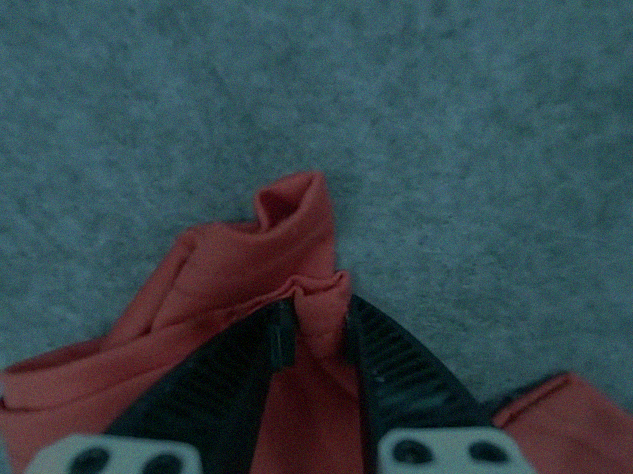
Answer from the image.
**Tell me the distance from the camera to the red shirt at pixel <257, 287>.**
11.5 cm.

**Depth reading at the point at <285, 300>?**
11.7 cm.

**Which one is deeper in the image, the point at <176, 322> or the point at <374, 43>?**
The point at <176, 322>.

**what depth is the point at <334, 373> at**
12.6 cm.

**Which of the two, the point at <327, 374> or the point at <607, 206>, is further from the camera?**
The point at <327, 374>.

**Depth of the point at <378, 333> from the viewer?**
10.6 cm.

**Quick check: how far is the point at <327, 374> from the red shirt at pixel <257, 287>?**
3.4 cm.

